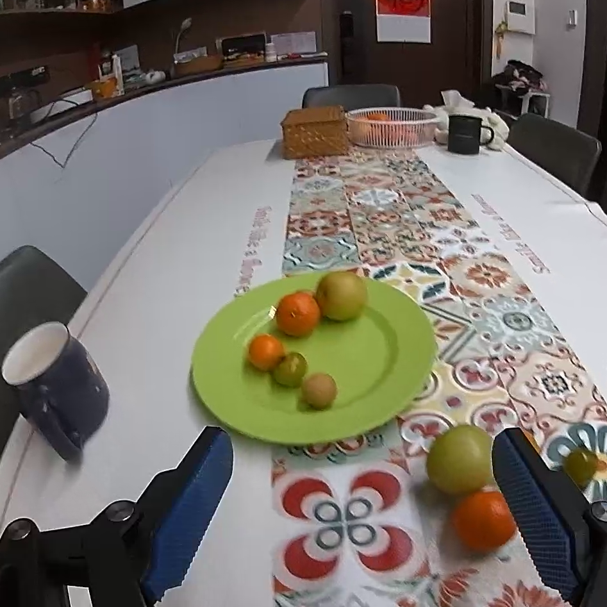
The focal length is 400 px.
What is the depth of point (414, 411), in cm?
30.9
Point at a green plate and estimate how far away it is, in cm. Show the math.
Pixel: (386, 354)
Edges: (191, 379), (435, 336)
Apparent size = √((435 − 191)² + (379 − 336)²) = 248 px
True size ≈ 21.5 cm
Distance from the camera = focal length × true size / apparent size = 400 × 21.5 / 248 = 34.7 cm
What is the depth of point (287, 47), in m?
1.676
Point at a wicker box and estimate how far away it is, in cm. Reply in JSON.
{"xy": [316, 133], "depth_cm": 84.5}
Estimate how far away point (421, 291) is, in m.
0.433
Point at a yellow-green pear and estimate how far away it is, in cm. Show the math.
Pixel: (343, 295)
Edges: (315, 296), (367, 296)
Apparent size = 367 − 315 = 52 px
True size ≈ 4.9 cm
Distance from the camera = focal length × true size / apparent size = 400 × 4.9 / 52 = 37.7 cm
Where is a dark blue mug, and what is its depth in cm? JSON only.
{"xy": [56, 386], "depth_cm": 24.3}
